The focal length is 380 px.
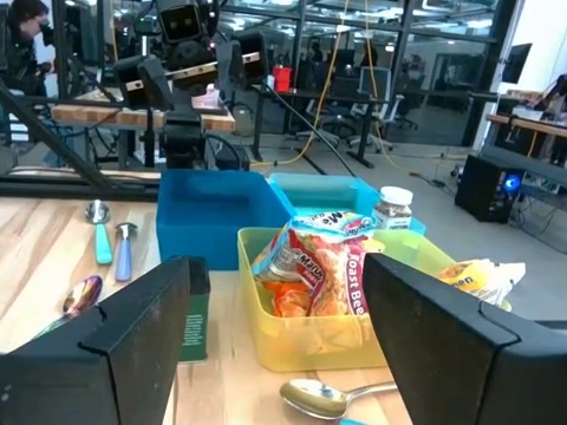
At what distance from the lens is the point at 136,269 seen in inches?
19.26

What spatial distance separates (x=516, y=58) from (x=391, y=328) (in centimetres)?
435.3

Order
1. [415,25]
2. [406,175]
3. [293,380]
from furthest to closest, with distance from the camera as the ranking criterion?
[415,25] > [406,175] > [293,380]

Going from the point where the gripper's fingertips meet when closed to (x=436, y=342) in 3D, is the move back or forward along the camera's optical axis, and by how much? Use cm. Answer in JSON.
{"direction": "back", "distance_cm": 3.3}

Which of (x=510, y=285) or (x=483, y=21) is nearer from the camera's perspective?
(x=510, y=285)

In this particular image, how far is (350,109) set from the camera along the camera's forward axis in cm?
505.0

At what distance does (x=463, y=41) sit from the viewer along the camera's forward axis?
5077mm

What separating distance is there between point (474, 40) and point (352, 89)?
6.011 ft

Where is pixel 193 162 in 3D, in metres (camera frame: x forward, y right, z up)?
(0.701, -0.168, 0.093)

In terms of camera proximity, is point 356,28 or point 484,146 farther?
point 356,28

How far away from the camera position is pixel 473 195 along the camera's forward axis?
11.196 feet

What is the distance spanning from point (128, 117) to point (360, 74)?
361.3cm

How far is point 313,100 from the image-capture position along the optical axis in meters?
4.662

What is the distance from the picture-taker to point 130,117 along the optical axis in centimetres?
162.4

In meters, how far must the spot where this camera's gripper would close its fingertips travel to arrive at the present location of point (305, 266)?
0.278

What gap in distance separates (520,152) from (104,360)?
4.048m

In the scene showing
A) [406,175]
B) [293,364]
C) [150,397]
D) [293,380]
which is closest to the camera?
[150,397]

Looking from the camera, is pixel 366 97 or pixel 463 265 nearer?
pixel 463 265

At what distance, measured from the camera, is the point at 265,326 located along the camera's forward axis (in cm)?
34.2

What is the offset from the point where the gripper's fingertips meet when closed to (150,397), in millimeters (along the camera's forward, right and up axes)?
(-36, -26, -19)

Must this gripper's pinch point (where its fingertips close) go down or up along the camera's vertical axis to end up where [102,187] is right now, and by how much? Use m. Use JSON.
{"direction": "up", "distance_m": 0.065}

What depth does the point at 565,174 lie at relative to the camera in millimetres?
2993

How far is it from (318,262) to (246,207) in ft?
1.251

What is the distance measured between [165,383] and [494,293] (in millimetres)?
361

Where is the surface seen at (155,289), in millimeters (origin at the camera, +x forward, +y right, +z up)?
(80, -27, -16)

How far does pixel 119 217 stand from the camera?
0.627 metres

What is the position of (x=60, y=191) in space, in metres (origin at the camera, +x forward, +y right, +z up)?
(0.663, -0.405, 0.038)
